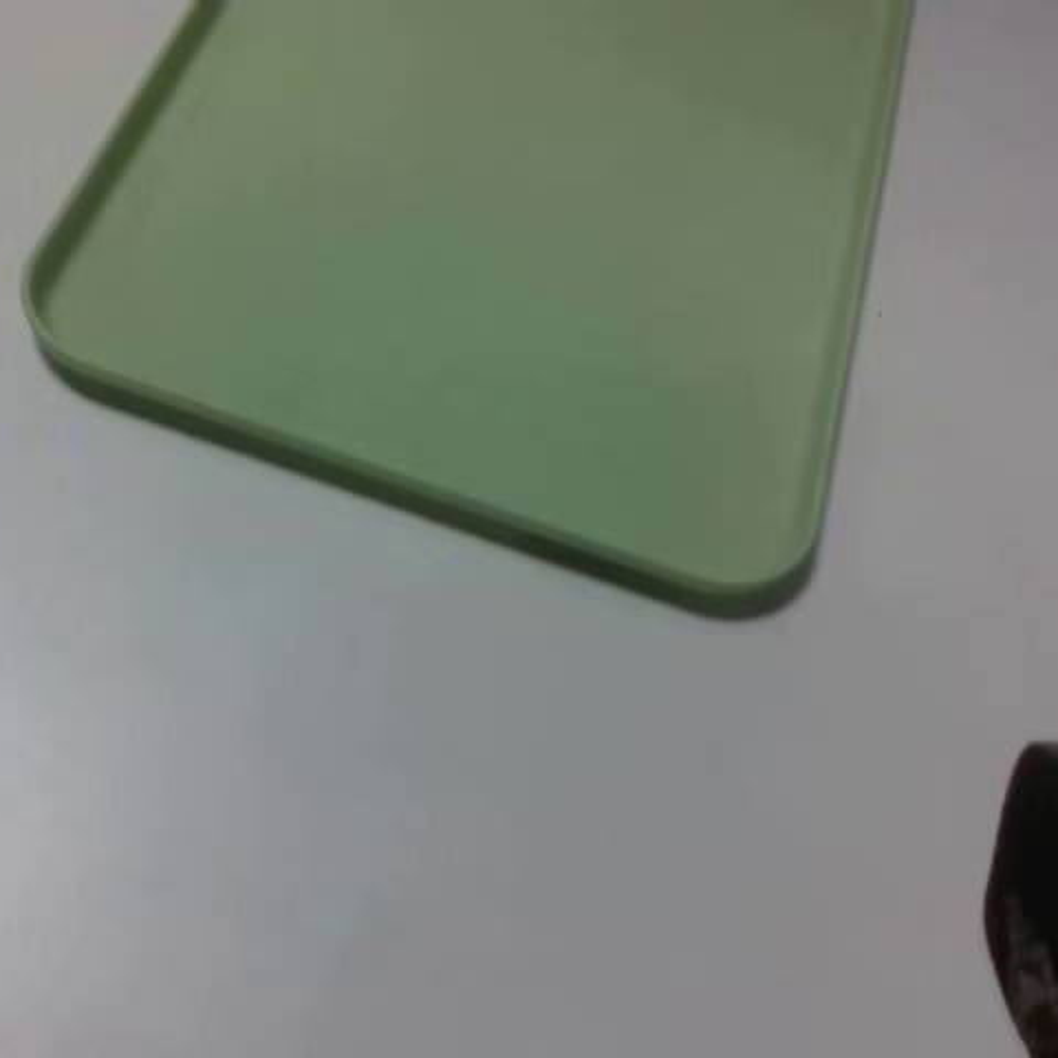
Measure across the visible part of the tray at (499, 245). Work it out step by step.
Physical size: about 26.4 cm
Edges: (88, 176), (858, 316)
Apparent size = sqrt((858 - 88)^2 + (316 - 176)^2) = 783 px
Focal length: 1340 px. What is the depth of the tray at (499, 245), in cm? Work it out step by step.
Depth = focal length * physical size / apparent size = 1340 * 26.4 / 783 = 45.2 cm
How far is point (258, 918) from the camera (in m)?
0.341
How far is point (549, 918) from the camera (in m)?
0.350
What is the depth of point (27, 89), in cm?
47.7
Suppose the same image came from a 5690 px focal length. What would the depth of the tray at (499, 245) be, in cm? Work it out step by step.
Depth = focal length * physical size / apparent size = 5690 * 26.4 / 783 = 191.8 cm
